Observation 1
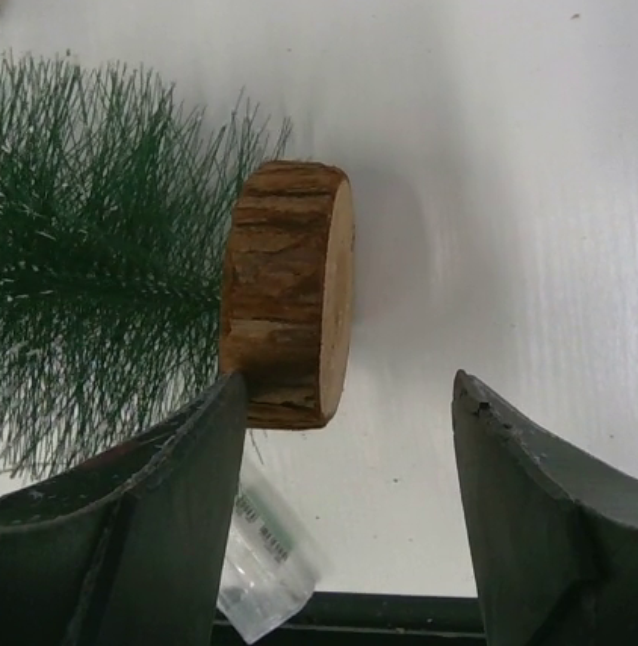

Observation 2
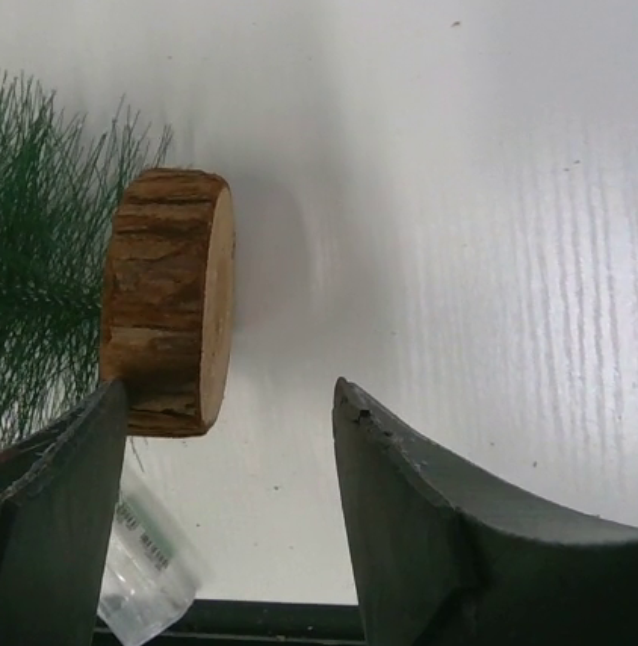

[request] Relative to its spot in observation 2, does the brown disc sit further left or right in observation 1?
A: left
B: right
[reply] B: right
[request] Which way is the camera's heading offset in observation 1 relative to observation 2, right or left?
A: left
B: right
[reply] A: left
